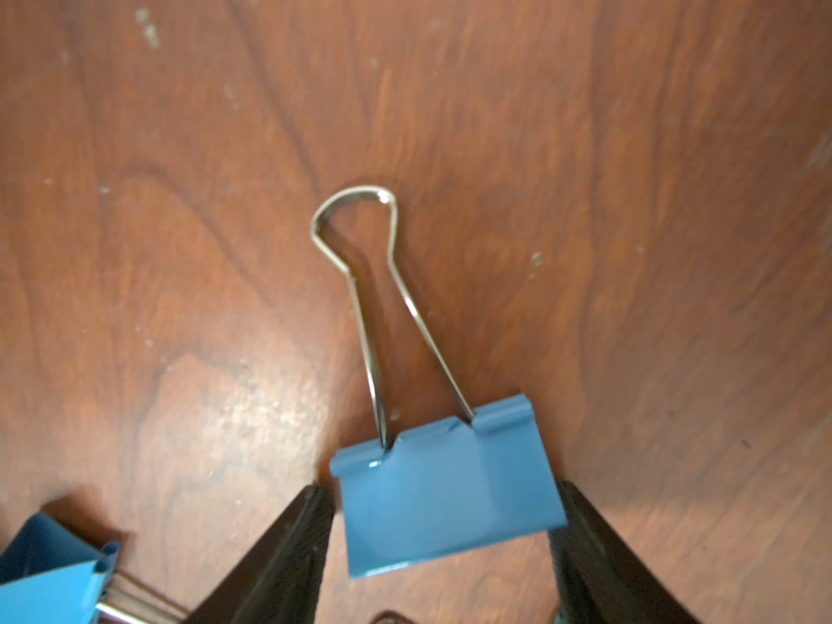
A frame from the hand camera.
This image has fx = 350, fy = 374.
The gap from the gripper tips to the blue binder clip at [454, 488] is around 0.020 m.
